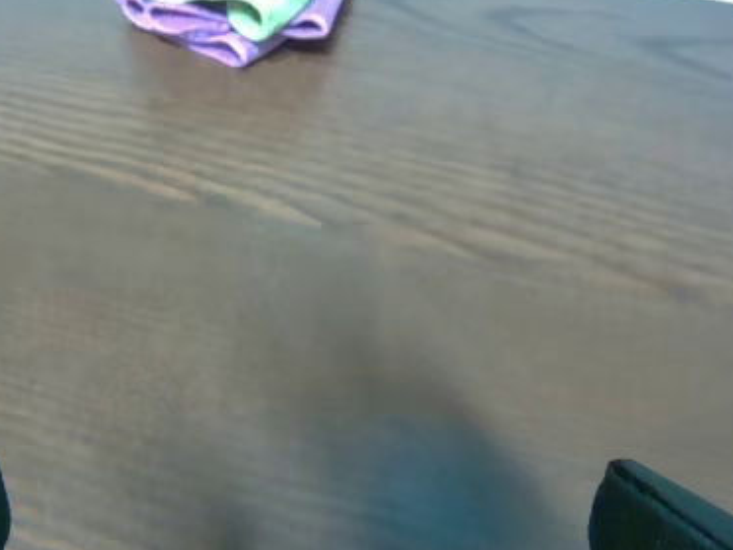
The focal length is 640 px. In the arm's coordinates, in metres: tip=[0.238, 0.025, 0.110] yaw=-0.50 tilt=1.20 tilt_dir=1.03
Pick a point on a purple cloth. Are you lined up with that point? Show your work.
Purple cloth: pixel (192, 24)
Spot straight below the gripper: below the picture
Offset right in the picture ≈ -0.054 m
Offset up in the picture ≈ 0.330 m
Picture right, in the arm's axes = (cos(yaw), sin(yaw)) = (cos(-0.50), sin(-0.50)) = (0.878, -0.479)
Picture up, in the arm's axes = (-sin(yaw), cos(yaw)) = (0.479, 0.878)
Move = offset right * picture right + offset up * picture up = -0.054 * (0.878, -0.479) + 0.330 * (0.479, 0.878) = (0.111, 0.316) m
New position = tip + move = (0.238, 0.025) + (0.111, 0.316) = (0.349, 0.341) m
Length of the move = sqrt(0.111^2 + 0.316^2) = 0.335 m
Lined up (within 0.02 m)? 0.335 >= 0.02, so no
